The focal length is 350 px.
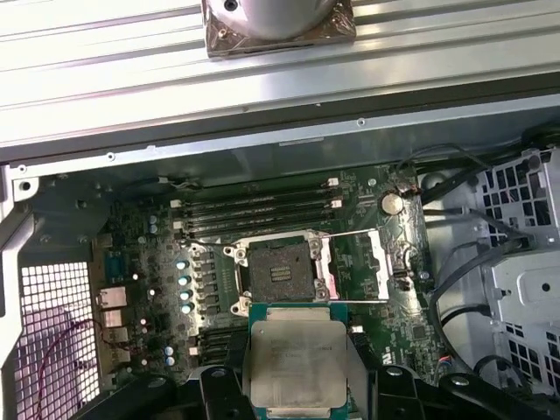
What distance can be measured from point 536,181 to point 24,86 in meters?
0.487

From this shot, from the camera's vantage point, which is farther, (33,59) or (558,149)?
(33,59)

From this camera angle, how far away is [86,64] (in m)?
0.366

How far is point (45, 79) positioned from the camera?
14.25 inches

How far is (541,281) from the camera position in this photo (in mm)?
245

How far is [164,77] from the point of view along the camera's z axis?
1.216 feet

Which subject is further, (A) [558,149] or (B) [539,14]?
(B) [539,14]

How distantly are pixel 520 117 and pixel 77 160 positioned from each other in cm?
28.6

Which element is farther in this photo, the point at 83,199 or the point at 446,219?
the point at 446,219

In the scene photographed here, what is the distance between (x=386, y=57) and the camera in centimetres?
36.6

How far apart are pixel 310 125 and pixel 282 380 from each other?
127mm

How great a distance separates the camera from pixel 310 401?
0.154m

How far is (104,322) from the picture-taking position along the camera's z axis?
30.1 cm

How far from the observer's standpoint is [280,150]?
24.6cm

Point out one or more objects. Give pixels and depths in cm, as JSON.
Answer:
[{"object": "cpu cover", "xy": [382, 265], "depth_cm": 32.7}]

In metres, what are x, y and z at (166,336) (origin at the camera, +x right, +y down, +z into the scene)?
(-0.105, 0.116, 0.326)

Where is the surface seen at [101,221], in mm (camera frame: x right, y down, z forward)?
(-146, 6, 284)

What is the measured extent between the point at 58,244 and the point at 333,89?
28.9 cm
